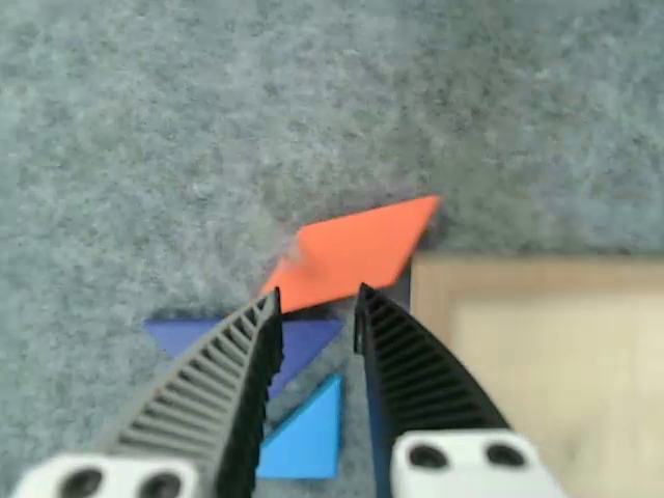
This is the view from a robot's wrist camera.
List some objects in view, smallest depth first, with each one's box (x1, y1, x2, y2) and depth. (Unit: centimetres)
- blue triangle piece: [144, 317, 223, 358], 15.1 cm
- blue triangle piece: [256, 375, 341, 479], 15.4 cm
- purple triangle piece: [144, 319, 343, 397], 15.8 cm
- blue triangle piece: [269, 320, 343, 397], 15.8 cm
- wooden tray: [411, 255, 664, 498], 17.0 cm

